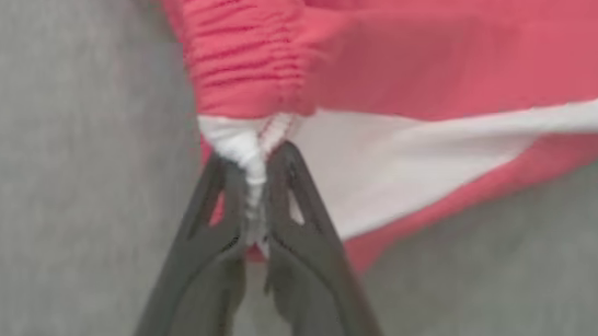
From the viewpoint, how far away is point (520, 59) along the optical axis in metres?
0.175

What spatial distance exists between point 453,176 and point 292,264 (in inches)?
3.50

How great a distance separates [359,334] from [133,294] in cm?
7.7

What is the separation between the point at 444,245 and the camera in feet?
0.510

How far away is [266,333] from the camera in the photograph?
13.4 centimetres

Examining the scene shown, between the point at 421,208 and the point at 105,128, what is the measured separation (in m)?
0.089

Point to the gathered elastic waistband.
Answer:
[219,10]

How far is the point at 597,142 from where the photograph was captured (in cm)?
18.0

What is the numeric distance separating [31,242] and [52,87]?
1.78 inches

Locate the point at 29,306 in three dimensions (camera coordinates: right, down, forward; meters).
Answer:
(-0.063, 0.032, 0.123)

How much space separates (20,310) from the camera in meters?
0.122

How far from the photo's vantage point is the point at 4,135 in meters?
0.137

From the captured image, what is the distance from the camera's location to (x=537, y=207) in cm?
16.8

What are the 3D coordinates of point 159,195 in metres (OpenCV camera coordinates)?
(-0.037, 0.007, 0.140)

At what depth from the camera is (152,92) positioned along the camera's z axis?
5.99 inches

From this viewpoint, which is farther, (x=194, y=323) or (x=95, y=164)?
(x=95, y=164)

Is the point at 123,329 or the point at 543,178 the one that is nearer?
the point at 123,329

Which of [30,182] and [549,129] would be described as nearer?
[30,182]
